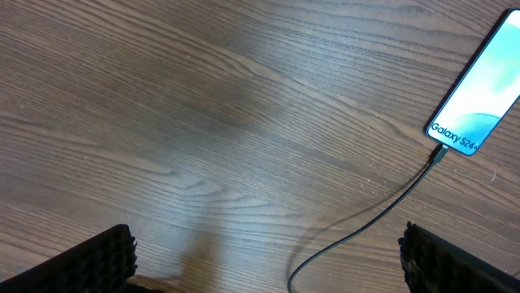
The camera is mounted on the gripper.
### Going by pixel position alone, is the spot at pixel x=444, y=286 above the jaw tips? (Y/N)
N

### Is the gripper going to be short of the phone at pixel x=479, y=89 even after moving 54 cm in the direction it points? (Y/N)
N

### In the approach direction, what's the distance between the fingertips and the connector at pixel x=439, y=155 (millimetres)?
227 mm

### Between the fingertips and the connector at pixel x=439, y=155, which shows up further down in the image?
the fingertips

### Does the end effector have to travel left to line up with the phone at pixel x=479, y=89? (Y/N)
N

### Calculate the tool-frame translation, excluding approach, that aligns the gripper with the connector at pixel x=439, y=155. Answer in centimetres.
right by 23.0 cm / down by 8.5 cm

